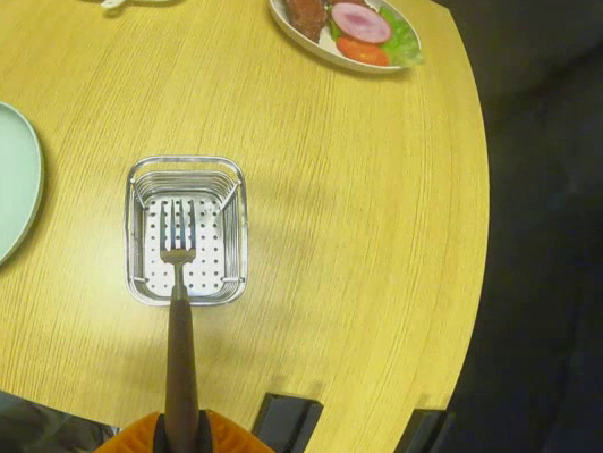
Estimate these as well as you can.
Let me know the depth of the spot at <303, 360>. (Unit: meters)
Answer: 0.316
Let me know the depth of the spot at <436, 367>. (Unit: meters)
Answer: 0.355
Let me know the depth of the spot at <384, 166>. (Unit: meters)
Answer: 0.388
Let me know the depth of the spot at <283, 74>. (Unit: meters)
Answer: 0.385
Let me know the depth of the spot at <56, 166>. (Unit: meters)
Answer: 0.291
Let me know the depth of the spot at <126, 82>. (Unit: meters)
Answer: 0.332
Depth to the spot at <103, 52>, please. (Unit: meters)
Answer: 0.334
